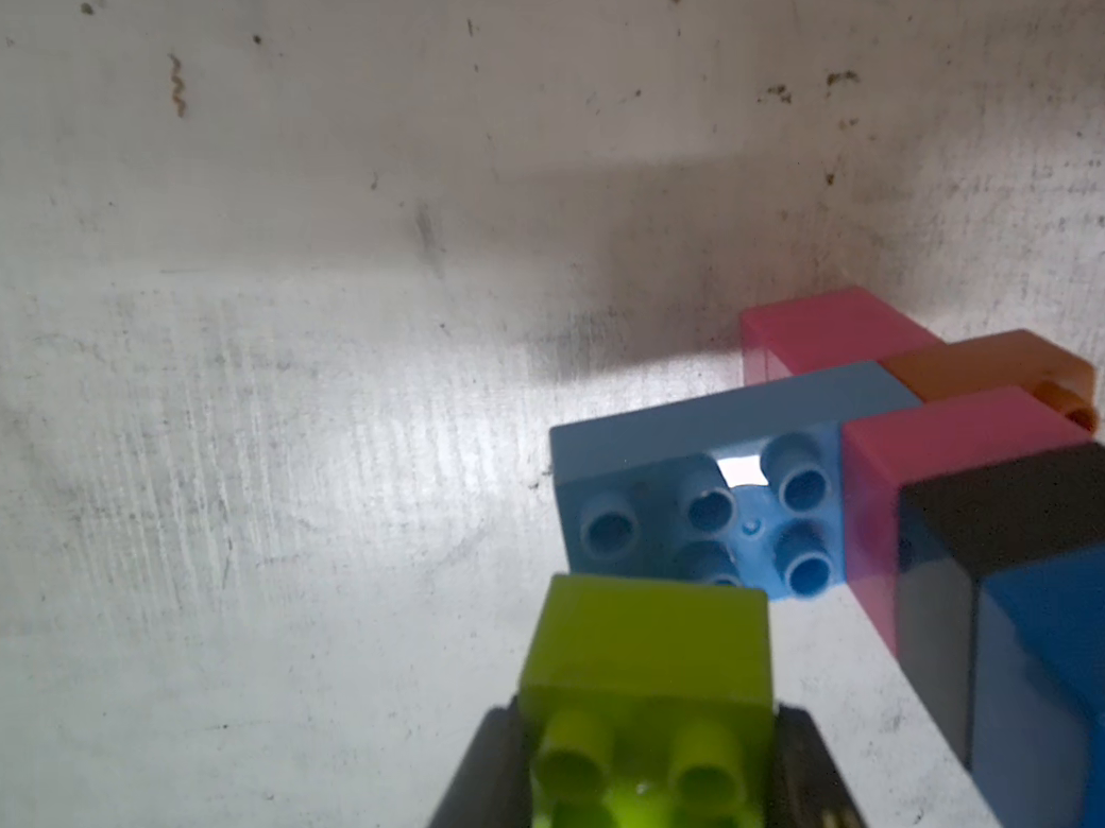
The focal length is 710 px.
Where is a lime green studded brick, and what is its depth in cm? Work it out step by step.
Location: (647, 667)
Edge pixels: (529, 731), (769, 750)
Size in pixels = sqrt((769 - 529)**2 + (750 - 731)**2) = 241 px
True size ~ 3.0 cm
Distance = focal length * true size / size in pixels = 710 * 3.0 / 241 = 8.8 cm
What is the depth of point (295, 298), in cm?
15.1
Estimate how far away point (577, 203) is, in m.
0.155
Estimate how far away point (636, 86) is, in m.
0.149
